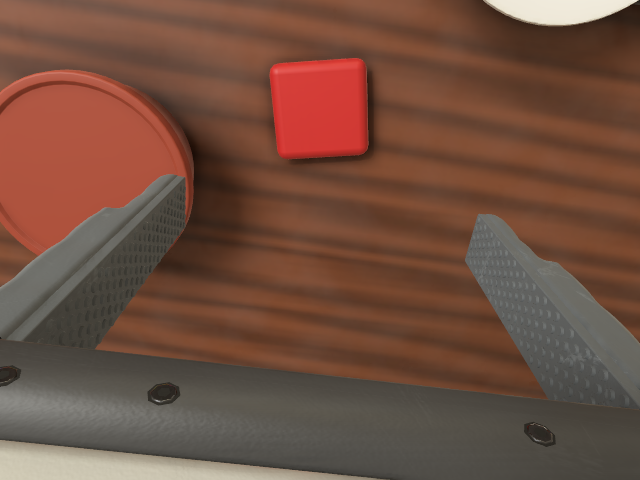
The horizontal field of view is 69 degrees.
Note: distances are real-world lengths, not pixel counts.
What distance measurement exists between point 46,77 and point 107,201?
73 millimetres

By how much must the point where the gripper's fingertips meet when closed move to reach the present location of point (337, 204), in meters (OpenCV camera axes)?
(0.008, -0.016, 0.120)

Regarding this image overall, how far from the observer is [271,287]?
0.356 m

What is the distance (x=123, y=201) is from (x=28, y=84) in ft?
0.254

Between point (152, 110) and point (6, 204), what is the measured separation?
0.112m

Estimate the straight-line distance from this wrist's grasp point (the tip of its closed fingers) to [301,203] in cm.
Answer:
12.2

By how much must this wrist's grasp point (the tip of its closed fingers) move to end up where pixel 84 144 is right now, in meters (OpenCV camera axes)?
(-0.139, -0.045, 0.055)

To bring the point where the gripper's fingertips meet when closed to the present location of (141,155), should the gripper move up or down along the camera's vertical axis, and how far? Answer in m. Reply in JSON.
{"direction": "up", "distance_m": 0.040}

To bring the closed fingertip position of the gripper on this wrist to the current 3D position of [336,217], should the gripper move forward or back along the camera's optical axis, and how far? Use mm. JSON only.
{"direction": "forward", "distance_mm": 124}

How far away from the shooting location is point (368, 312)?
365 millimetres

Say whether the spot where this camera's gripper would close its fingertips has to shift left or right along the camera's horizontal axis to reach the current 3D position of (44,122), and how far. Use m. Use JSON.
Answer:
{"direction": "left", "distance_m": 0.158}

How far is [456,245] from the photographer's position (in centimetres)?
34.0

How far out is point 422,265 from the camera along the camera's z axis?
347 millimetres

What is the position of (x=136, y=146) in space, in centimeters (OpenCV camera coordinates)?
(-10.5, -5.3, 26.3)

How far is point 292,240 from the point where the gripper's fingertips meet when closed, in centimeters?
13.4

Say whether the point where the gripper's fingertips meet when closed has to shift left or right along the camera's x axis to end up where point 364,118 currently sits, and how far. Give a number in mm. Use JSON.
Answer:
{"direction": "right", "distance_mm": 24}

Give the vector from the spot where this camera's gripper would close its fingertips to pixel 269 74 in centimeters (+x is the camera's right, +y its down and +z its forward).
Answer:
(-3.6, -9.5, 8.4)

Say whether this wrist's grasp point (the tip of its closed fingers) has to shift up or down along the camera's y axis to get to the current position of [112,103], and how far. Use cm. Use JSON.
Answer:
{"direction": "up", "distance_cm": 6.6}

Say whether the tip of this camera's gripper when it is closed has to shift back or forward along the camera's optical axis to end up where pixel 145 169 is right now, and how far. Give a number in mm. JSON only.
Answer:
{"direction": "forward", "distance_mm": 61}

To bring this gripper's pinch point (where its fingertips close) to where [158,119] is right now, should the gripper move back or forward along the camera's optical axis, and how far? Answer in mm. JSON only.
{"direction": "forward", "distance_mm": 48}
